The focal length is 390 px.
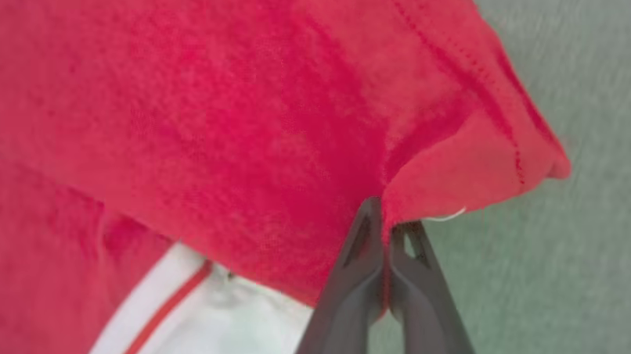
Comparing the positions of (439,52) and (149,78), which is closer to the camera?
(439,52)

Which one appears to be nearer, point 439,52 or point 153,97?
point 439,52

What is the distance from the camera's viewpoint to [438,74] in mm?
117

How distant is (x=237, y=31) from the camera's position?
137mm

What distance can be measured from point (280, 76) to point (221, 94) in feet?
0.068

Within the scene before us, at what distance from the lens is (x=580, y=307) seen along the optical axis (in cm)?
12.7

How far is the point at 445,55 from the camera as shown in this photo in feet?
0.379

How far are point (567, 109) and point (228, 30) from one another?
12.1cm

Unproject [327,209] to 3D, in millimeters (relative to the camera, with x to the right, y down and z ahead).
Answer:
(4, 10, 126)

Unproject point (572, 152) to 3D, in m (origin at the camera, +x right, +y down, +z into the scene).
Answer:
(0.090, -0.009, 0.123)

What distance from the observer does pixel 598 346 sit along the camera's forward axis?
0.127 m

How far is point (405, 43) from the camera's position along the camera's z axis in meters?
0.118

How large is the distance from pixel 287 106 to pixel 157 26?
0.175 ft

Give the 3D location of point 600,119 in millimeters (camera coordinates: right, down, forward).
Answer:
(99, -20, 120)

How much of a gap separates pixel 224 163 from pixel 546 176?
0.110 metres

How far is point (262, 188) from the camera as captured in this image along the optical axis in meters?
0.130

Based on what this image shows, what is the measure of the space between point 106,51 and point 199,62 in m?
0.031

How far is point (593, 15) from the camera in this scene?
11.9 cm

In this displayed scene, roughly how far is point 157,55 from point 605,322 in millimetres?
186

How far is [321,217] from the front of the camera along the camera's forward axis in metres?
0.126
